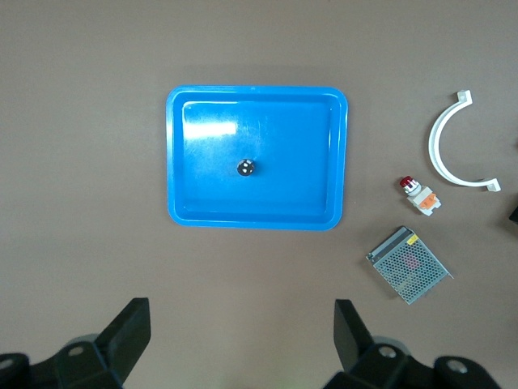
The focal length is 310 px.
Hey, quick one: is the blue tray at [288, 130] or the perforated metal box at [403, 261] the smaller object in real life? The perforated metal box.
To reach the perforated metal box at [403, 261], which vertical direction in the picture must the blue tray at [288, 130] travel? Down.
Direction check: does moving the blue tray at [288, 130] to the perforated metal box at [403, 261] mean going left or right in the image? Right.
